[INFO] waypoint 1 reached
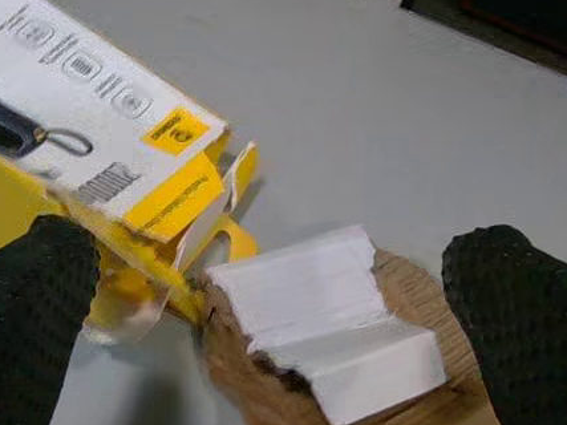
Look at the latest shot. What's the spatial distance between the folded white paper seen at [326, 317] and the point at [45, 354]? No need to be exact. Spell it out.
Eleven centimetres.
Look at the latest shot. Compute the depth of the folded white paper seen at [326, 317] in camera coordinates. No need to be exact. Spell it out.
Eighteen centimetres.
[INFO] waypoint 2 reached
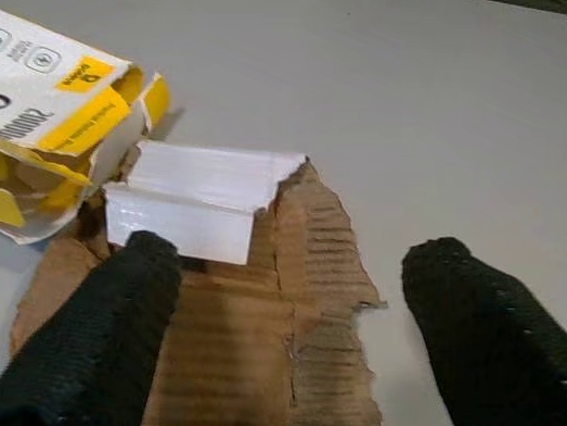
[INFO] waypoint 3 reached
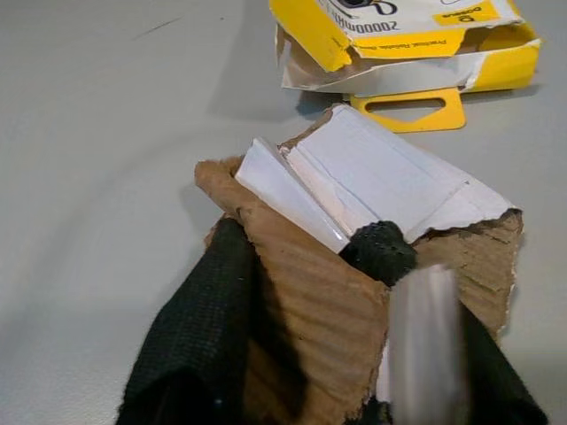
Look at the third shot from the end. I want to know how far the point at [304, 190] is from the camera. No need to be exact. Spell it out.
Twenty-four centimetres.
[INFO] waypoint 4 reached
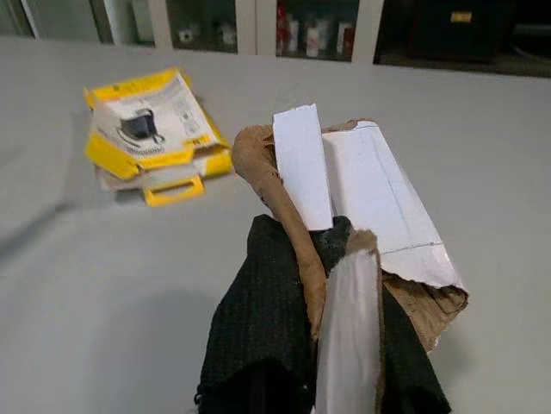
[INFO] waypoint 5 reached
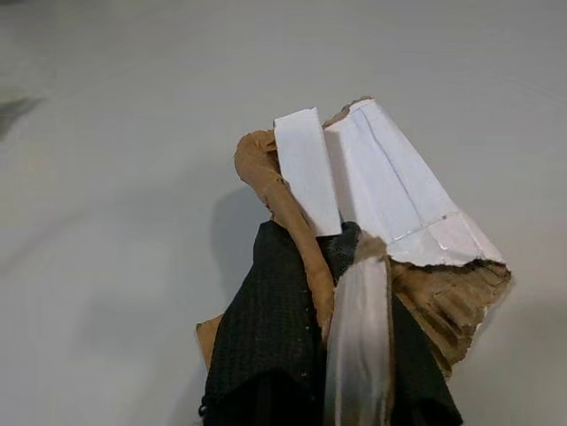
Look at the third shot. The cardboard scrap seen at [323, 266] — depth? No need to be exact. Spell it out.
Eight centimetres.
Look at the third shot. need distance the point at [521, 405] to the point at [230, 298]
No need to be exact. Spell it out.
Five centimetres.
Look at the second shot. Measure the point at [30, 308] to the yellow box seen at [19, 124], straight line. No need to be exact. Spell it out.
Seven centimetres.
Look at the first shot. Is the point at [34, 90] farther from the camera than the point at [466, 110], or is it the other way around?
The point at [466, 110].
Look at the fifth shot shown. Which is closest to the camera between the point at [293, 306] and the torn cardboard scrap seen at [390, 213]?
The point at [293, 306].
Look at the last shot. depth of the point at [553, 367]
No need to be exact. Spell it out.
Ten centimetres.
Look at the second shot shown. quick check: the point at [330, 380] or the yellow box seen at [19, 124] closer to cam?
The point at [330, 380].
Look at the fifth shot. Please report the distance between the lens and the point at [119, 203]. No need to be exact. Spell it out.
Seventeen centimetres.
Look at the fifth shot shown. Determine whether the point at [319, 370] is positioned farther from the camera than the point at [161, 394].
No.
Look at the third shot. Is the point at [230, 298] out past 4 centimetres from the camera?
Yes.
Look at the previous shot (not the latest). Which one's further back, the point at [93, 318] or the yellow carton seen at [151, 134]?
The yellow carton seen at [151, 134].
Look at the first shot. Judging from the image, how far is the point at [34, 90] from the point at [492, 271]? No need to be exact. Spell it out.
Seventeen centimetres.
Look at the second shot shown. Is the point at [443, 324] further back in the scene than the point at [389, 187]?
No.
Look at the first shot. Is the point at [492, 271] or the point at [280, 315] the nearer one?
The point at [492, 271].
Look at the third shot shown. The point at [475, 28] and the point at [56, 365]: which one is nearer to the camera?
The point at [56, 365].
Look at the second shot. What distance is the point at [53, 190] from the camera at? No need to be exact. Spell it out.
Thirteen centimetres.
